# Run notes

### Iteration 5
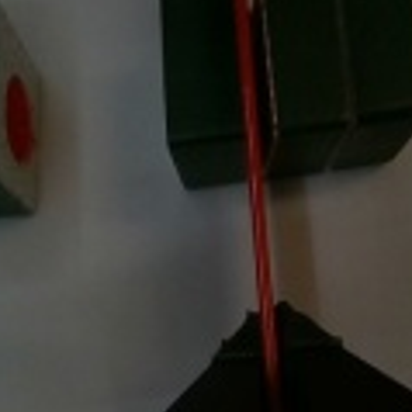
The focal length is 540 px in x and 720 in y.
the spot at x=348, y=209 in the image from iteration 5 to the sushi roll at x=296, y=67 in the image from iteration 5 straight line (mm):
46
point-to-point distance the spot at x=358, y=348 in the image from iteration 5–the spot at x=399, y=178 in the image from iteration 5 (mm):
44

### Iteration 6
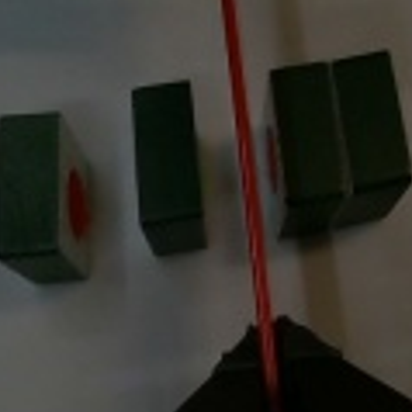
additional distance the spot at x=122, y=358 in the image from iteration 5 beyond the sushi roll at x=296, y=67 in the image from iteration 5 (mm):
25
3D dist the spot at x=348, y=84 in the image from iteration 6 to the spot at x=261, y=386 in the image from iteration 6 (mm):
98
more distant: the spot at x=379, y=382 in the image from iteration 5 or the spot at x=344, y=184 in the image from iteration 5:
spot at x=344, y=184 in the image from iteration 5
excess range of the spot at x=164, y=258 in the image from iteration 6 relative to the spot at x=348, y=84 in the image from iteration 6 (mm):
29
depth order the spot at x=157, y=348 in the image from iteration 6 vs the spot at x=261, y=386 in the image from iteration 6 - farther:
spot at x=157, y=348 in the image from iteration 6
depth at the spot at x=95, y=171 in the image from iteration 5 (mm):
174
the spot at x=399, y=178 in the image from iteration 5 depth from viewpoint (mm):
170
